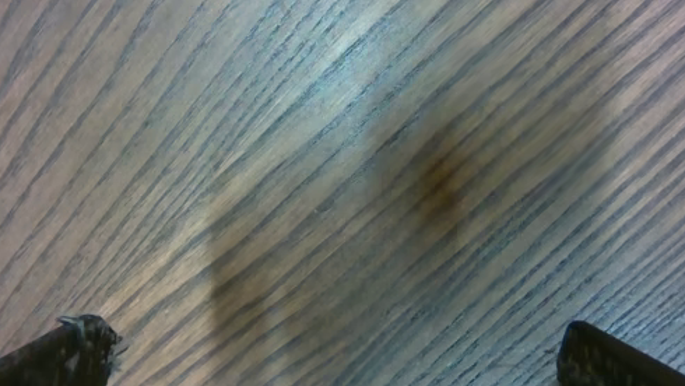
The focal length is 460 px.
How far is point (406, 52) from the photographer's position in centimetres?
12.9

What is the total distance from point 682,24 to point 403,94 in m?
0.08

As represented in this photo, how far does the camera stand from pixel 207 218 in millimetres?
146

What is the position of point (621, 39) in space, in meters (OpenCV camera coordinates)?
(0.076, -0.042, 0.121)

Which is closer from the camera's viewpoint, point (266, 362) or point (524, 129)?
point (524, 129)

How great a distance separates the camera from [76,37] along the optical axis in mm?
143

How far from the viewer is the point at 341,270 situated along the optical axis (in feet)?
0.47

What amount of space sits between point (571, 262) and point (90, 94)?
158mm

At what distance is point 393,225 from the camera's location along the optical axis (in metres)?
0.14

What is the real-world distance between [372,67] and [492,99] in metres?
0.04

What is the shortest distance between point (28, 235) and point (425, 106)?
0.463 feet

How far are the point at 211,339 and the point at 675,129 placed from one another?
153 millimetres

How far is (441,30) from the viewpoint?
0.416 feet

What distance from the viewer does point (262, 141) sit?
139 mm

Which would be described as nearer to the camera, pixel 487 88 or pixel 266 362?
pixel 487 88

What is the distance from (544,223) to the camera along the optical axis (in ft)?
0.43

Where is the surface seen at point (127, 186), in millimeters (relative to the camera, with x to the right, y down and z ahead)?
(-70, -2, 148)

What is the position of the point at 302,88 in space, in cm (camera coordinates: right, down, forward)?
(-1.2, -3.1, 13.5)

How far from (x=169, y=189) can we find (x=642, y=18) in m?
0.15

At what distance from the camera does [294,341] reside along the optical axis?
14.8 cm
